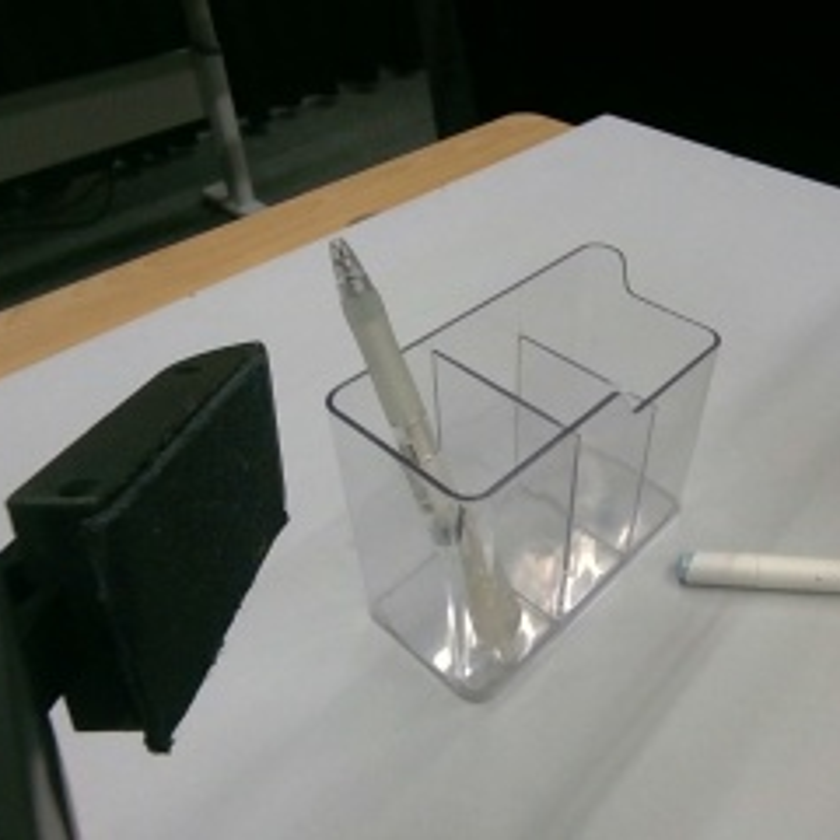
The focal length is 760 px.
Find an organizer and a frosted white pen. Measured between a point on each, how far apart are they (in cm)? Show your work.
Organizer: pixel (565, 376), depth ≈ 26.7 cm
Frosted white pen: pixel (705, 568), depth ≈ 28.7 cm
Gap in the image plane ≈ 9.0 cm
Depth gap = 28.7 - 26.7 = 2.0 cm
Total distance = sqrt(gap in the image plane^2 + depth gap^2) = sqrt(9.0^2 + 2.0^2) = 9.2 cm
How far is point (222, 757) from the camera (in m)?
0.24
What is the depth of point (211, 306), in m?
0.43
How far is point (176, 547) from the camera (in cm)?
7.6
